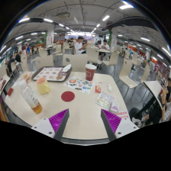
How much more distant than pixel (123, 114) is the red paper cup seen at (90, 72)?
0.179 m
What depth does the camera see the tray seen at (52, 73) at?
0.611 m
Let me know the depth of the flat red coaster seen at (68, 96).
0.420 m
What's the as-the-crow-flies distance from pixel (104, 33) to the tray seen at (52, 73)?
8.069 m
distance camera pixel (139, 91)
1.757 m
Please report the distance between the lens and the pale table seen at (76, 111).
0.344 m
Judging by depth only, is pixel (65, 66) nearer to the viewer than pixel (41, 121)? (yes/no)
No
